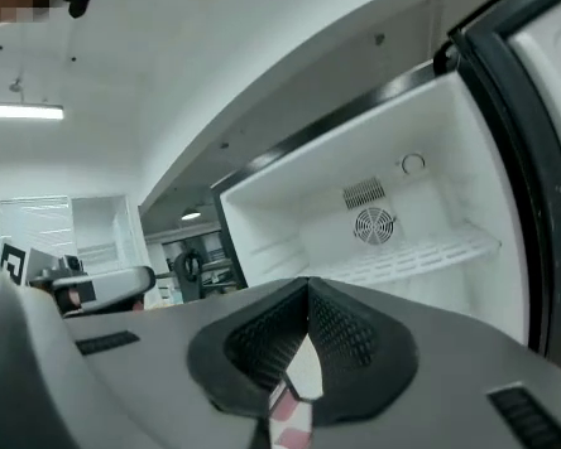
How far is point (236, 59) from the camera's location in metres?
1.182

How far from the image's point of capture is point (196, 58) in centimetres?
144.4

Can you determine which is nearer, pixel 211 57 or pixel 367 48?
pixel 211 57

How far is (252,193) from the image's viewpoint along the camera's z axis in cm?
32.9

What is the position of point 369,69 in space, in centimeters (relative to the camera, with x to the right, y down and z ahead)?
(135.7, -241.5, 219.3)

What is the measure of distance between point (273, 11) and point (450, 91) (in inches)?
65.36

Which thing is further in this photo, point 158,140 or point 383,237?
point 158,140

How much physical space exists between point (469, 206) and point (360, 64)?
3.101m

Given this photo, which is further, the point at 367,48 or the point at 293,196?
the point at 367,48

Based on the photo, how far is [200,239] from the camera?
16.132ft

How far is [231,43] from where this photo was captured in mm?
1177

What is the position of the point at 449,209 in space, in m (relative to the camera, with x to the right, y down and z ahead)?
(0.319, -0.015, 0.284)

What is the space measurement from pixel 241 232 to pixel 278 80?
1352 mm

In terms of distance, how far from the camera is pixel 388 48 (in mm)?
1753

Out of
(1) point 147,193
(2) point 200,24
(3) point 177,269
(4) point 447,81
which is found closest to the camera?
(4) point 447,81

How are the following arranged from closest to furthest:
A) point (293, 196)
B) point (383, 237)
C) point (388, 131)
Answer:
point (388, 131)
point (383, 237)
point (293, 196)

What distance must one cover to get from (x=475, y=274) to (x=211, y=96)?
6.379 feet

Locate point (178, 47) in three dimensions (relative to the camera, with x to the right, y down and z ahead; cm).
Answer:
(-125.4, -191.2, 151.7)

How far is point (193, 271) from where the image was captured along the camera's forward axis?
3.335ft

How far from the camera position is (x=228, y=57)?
122.8 centimetres

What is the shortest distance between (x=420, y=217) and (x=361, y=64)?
306.1 cm

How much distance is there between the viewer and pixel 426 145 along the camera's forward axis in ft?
0.899

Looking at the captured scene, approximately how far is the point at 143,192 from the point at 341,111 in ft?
11.813
